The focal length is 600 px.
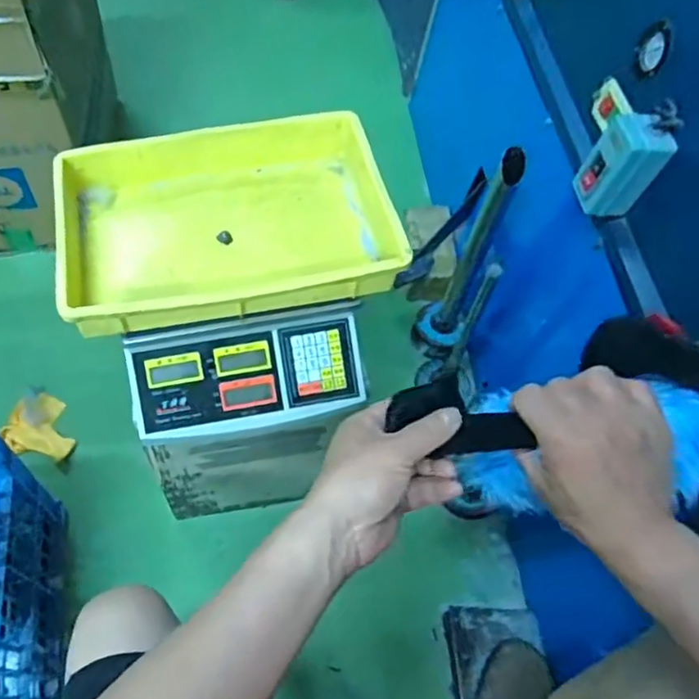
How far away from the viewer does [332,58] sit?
196.8 cm

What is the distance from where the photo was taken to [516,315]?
49.65 inches

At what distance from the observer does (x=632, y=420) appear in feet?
1.44

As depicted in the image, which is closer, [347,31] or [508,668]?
[508,668]

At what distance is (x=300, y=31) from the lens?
1965 mm

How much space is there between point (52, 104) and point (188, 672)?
0.97 m

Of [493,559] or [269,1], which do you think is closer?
[493,559]

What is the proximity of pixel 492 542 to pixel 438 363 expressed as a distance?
13.92 inches

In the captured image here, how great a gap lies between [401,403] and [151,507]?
0.70 metres

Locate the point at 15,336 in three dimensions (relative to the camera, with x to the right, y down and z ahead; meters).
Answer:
(-0.723, -0.027, 1.192)

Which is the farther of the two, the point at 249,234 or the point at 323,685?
the point at 323,685

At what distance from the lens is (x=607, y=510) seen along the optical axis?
42.6 centimetres

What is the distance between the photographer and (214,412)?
2.164 ft

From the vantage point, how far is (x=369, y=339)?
3.874ft

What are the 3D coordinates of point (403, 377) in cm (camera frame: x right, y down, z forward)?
(9.4, 5.7, 119.7)

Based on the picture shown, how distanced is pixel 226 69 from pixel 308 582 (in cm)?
197.2

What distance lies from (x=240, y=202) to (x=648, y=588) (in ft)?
1.77

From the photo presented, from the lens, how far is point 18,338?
1.19 m

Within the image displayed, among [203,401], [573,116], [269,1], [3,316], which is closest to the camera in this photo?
[203,401]

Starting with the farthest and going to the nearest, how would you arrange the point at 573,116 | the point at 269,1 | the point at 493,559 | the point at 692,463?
the point at 269,1 → the point at 493,559 → the point at 573,116 → the point at 692,463

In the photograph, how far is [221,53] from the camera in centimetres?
196.2

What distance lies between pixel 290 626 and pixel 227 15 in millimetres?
2036

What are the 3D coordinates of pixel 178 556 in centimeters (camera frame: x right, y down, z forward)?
(-28.9, 34.8, 95.4)
